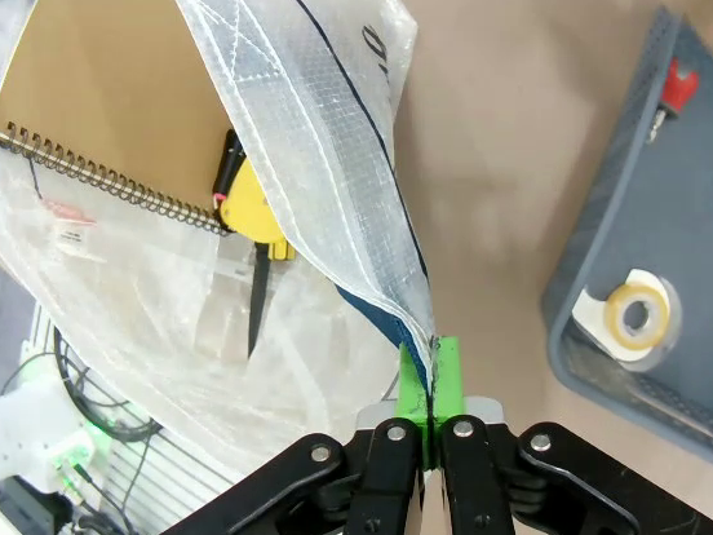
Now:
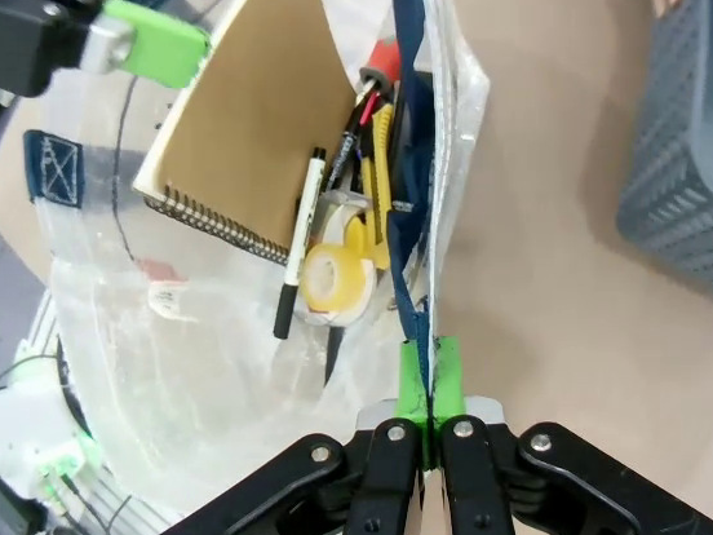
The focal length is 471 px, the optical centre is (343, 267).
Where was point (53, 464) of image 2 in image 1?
[65, 456]
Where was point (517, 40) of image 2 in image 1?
out of view
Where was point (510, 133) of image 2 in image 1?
[441, 65]
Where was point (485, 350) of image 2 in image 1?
[434, 298]
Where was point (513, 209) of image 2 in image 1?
[450, 145]
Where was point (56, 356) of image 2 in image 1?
[54, 351]
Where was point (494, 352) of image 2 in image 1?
[444, 299]
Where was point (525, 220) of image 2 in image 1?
[464, 155]
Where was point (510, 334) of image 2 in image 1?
[460, 278]
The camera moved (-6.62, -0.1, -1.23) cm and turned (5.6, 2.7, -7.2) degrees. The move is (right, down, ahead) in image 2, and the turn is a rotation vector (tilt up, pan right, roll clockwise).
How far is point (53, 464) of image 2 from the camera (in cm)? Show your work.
In image 1: (65, 456)
Lens distortion: too large to triangulate
Depth by eye ~ 55.9 cm
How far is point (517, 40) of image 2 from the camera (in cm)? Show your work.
In image 1: out of view, so can't triangulate
Depth by eye ~ 39.6 cm
